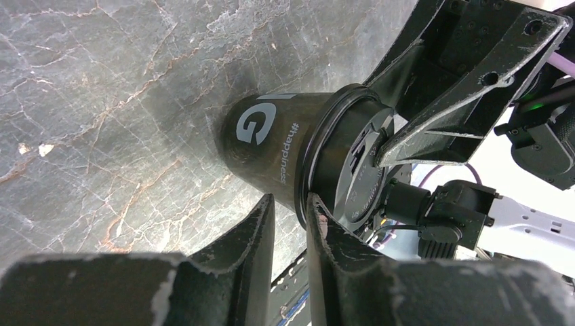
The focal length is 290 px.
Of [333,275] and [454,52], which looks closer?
[333,275]

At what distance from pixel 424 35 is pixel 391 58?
0.088 feet

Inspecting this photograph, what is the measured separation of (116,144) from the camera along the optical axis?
161 mm

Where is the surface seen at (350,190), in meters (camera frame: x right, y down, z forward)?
(0.031, 0.014, 0.155)

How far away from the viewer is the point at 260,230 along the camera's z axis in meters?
0.097

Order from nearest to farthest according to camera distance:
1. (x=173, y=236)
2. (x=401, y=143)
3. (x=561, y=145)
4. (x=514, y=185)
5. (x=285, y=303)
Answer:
(x=401, y=143) → (x=173, y=236) → (x=561, y=145) → (x=285, y=303) → (x=514, y=185)

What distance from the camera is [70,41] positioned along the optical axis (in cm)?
13.5

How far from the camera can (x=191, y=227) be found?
0.213m

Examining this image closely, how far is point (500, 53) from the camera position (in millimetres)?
172

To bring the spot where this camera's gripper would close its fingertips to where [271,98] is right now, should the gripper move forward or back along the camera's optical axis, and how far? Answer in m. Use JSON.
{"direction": "forward", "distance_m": 0.039}

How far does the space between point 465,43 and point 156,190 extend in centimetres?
23.1

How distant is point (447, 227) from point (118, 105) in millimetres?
391

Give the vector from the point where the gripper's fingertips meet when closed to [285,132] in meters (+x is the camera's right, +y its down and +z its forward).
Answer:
(-0.002, -0.035, 0.007)

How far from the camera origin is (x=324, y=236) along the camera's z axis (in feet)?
0.298

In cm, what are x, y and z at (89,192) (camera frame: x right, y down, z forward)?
(-11.0, 1.5, 15.7)

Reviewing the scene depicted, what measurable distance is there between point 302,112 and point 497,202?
0.354 metres

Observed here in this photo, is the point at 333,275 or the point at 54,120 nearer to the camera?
the point at 333,275

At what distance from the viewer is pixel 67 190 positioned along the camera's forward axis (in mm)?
149

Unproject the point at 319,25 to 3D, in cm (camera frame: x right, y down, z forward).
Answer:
(2.4, -12.6, 26.5)

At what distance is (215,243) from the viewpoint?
0.088m

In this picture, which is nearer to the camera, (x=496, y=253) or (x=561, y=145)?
(x=561, y=145)

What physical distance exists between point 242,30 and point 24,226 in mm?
168

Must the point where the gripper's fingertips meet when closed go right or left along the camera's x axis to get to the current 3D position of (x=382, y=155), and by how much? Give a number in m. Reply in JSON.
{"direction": "right", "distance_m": 0.057}

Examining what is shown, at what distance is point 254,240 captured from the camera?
0.293ft

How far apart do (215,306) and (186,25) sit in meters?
0.171

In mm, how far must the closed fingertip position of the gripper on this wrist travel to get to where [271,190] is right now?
23

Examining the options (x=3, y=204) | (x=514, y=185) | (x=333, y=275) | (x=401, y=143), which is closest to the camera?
(x=333, y=275)
